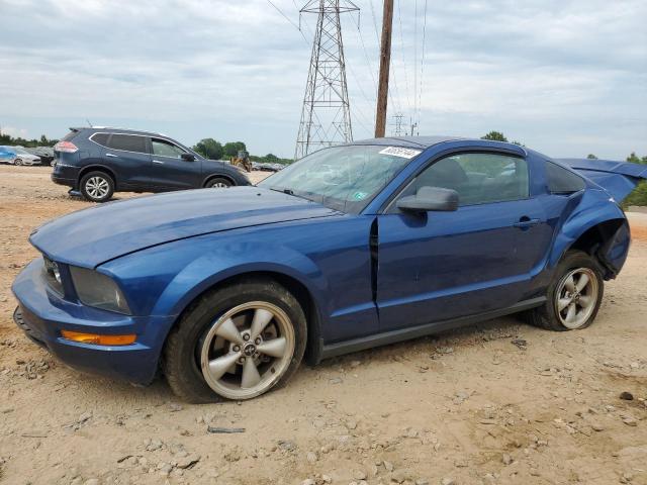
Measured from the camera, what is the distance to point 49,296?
278 cm

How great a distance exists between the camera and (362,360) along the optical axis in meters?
3.55

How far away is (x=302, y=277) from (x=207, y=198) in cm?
103

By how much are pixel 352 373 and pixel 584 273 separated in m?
2.28

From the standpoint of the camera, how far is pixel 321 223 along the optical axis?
306 cm

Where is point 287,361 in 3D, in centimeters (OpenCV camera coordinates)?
(-20, 67, 300)

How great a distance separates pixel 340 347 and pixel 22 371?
6.16 feet

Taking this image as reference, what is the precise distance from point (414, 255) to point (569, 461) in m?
1.36

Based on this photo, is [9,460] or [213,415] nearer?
[9,460]

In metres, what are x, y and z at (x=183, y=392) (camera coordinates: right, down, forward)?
(-0.73, 0.78, 2.78)

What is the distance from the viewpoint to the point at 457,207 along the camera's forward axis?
128 inches

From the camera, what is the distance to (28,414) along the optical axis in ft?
8.89

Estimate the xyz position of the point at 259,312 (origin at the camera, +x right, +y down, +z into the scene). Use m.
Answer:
(-0.34, 0.38, 2.86)

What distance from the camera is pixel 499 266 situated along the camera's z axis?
3.71 metres

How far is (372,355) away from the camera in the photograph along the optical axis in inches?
143

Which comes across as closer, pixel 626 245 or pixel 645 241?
pixel 626 245

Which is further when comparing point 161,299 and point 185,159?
point 185,159

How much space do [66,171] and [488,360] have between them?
1002cm

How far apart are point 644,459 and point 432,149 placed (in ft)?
7.00

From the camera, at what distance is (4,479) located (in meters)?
2.23

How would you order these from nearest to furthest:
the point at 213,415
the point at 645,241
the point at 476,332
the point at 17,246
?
the point at 213,415 < the point at 476,332 < the point at 17,246 < the point at 645,241

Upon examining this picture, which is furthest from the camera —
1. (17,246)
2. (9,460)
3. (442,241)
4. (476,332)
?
(17,246)

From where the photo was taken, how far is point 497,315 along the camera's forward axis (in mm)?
3896
